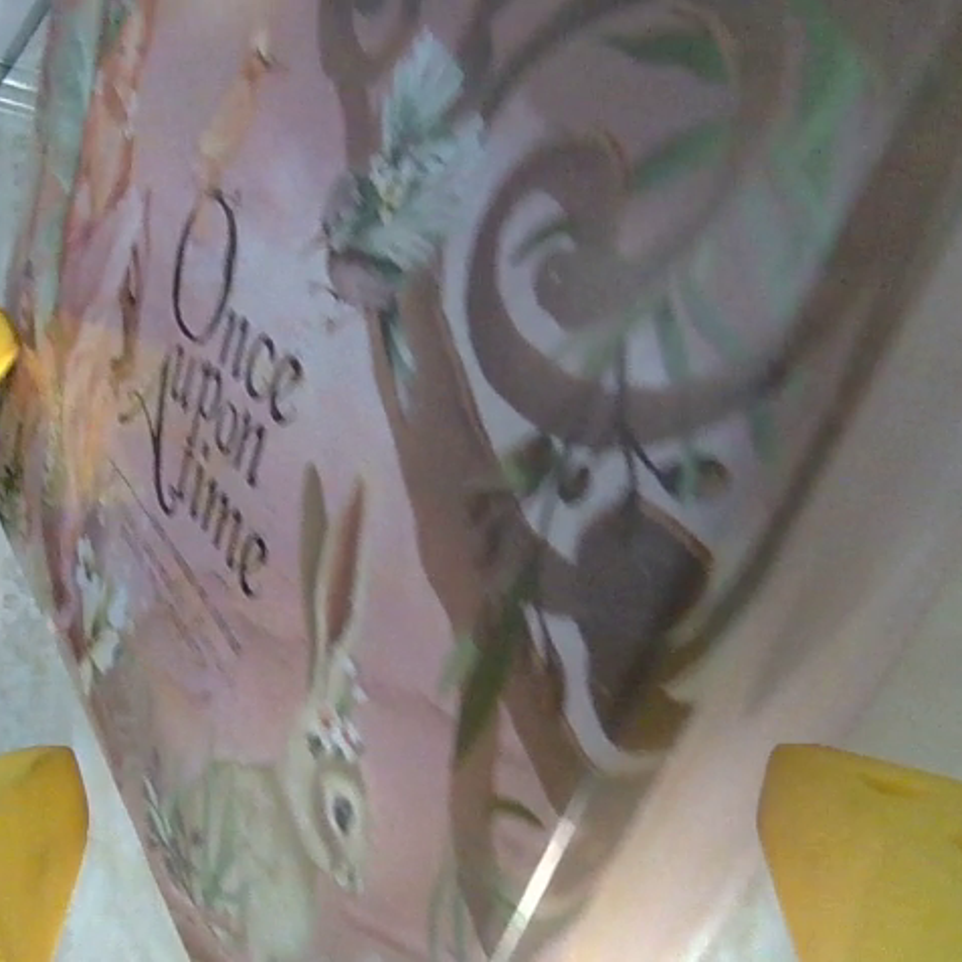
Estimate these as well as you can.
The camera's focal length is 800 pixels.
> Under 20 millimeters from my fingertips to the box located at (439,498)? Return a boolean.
False
